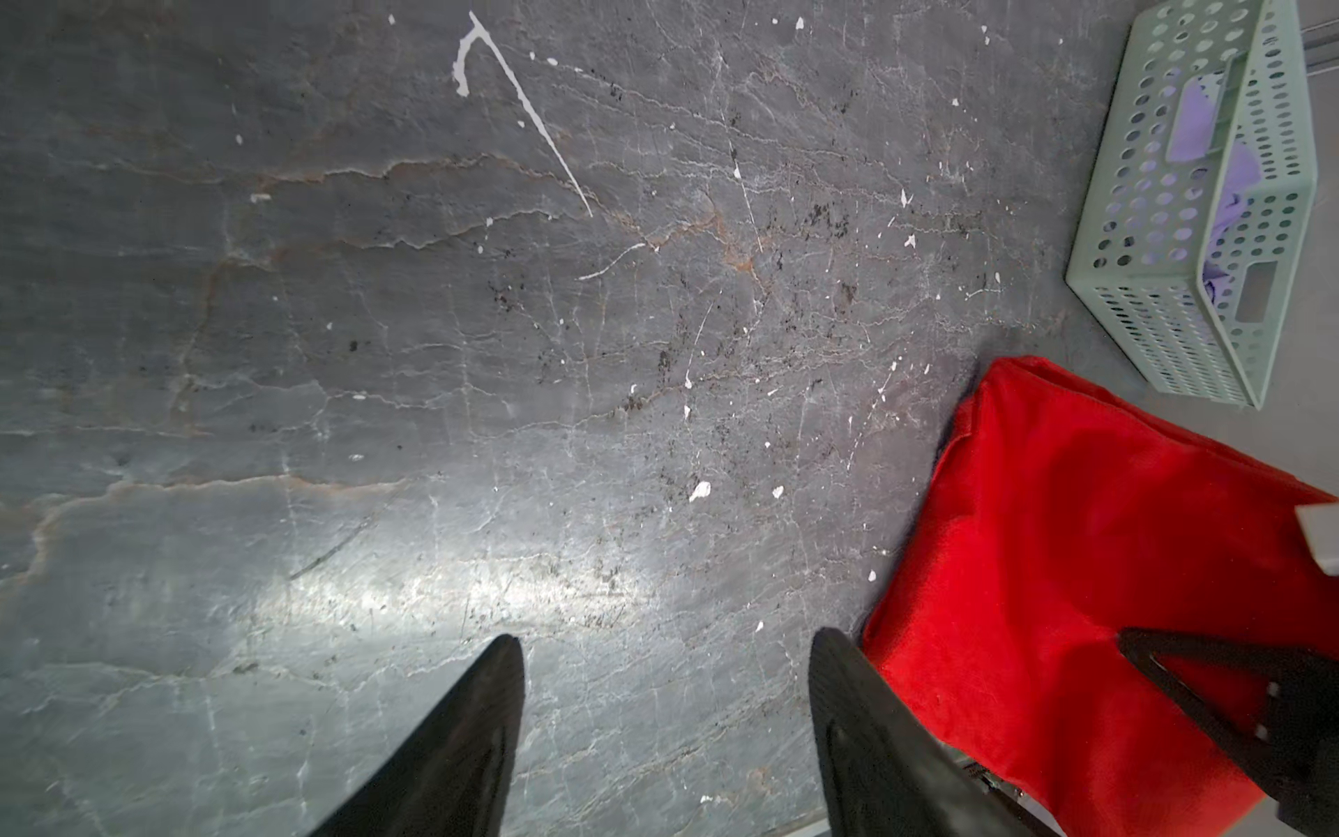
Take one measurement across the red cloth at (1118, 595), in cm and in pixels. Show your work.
Real span ≈ 22.6 cm
Edges: (1026, 792), (1194, 434)
Apparent span = √((1194 − 1026)² + (792 − 434)²) = 395 px
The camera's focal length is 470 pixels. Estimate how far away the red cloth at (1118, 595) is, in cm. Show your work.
Distance from the camera = focal length × real span ÷ apparent span = 470 × 22.6 ÷ 395 = 26.9 cm
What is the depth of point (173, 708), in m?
0.138
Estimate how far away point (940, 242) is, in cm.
30.5
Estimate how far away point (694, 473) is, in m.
0.225
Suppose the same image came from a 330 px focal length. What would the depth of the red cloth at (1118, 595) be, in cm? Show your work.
Distance from the camera = focal length × real span ÷ apparent span = 330 × 22.6 ÷ 395 = 18.9 cm
